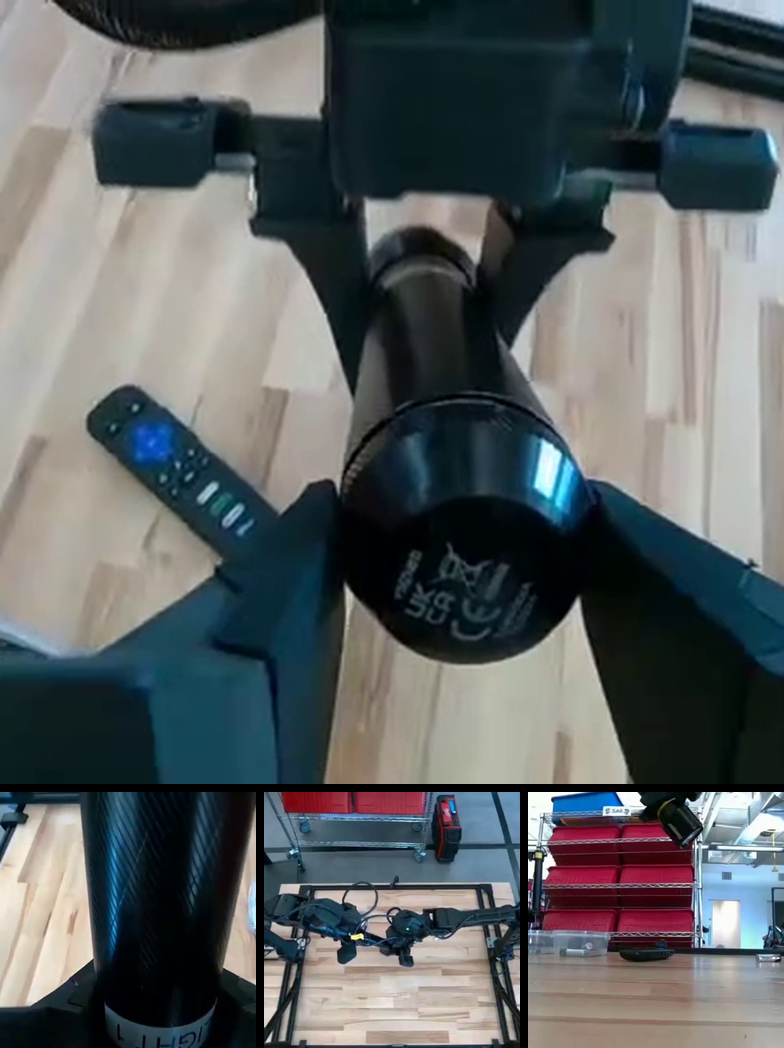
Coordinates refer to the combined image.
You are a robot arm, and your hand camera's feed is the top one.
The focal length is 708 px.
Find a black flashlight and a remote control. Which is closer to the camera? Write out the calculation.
Black flashlight: pixel (441, 445), depth ≈ 9.3 cm
Remote control: pixel (184, 467), depth ≈ 42.3 cm
Comparison: 9.3 < 42.3
Answer: black flashlight
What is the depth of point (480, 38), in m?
0.122
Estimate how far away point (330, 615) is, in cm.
8.8
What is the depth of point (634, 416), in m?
0.504
